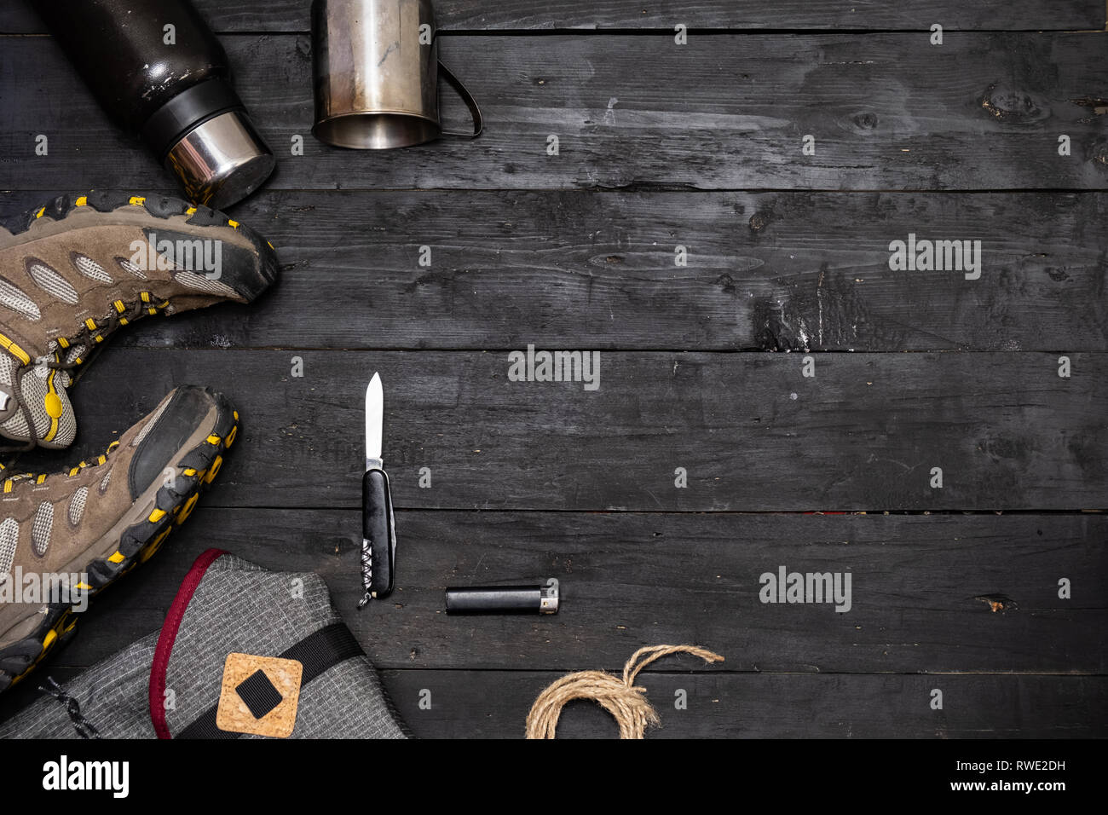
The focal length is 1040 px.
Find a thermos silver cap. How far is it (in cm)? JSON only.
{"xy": [221, 159], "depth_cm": 71.6}
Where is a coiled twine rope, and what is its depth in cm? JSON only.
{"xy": [608, 694], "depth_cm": 71.1}
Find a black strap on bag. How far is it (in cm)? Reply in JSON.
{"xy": [302, 653], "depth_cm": 68.7}
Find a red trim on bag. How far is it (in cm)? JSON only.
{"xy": [172, 635], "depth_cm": 68.0}
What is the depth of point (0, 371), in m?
0.698
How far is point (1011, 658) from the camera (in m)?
0.726
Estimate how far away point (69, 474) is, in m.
0.717
